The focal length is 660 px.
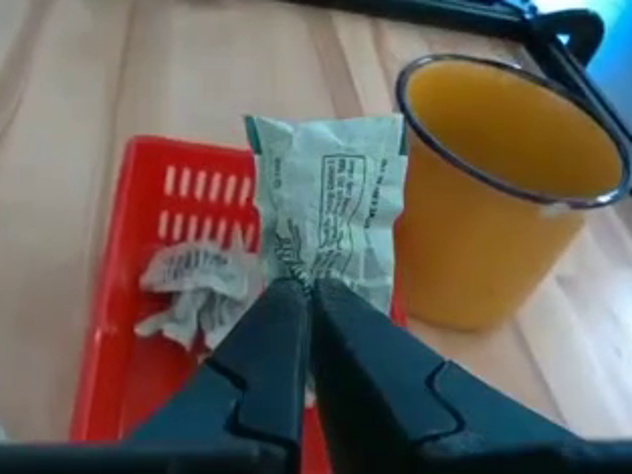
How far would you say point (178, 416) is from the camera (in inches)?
2.49

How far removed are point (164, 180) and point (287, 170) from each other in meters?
0.20

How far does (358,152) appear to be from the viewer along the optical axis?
110 millimetres

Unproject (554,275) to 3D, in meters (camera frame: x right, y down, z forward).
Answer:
(0.132, 0.021, 0.385)

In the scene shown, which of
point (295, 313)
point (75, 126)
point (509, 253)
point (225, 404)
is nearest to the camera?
point (225, 404)

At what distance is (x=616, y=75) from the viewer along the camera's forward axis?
2655 millimetres

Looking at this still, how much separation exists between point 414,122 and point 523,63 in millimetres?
349

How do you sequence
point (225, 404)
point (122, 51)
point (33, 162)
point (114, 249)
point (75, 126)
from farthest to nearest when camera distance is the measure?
point (122, 51), point (75, 126), point (33, 162), point (114, 249), point (225, 404)

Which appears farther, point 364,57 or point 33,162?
point 364,57

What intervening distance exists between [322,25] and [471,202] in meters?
0.31

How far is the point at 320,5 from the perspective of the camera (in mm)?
553

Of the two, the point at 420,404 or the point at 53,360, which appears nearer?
the point at 420,404

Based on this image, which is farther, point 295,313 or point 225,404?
point 295,313

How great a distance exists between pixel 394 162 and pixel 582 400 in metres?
0.26

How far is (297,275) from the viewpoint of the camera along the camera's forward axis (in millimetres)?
108

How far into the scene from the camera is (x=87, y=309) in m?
0.28

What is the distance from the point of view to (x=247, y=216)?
1.023ft

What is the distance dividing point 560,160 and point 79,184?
0.24 m

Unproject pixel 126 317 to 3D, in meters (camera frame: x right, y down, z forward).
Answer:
(-0.077, 0.032, 0.262)

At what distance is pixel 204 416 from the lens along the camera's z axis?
63mm

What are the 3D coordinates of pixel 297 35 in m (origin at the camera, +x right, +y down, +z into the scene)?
(-0.015, -0.158, 0.510)

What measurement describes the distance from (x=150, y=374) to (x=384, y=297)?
174mm

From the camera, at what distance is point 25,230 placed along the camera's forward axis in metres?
0.30
